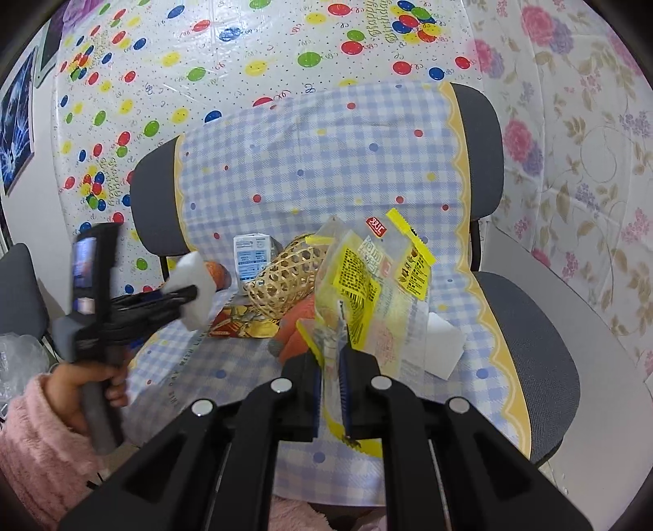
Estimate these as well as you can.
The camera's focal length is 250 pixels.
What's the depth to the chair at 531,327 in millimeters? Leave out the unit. 252
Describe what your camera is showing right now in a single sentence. A black gripper reaches toward a chair draped with a checked cloth and holding a plastic package, a woven basket and other small items, while a person in a fuzzy pink sleeve holds a black device on the left.
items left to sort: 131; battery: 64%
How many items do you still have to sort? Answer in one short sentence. I still have 131 items to sort.
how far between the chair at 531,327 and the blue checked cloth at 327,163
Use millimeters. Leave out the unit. 407
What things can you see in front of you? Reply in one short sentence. I can see a blue checked cloth over a chair, a woven basket, a yellow and clear plastic package, a small white and blue box, dotted and floral coverings, and a hand holding a black device.
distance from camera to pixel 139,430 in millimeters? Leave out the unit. 215
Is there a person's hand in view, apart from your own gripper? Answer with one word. Yes
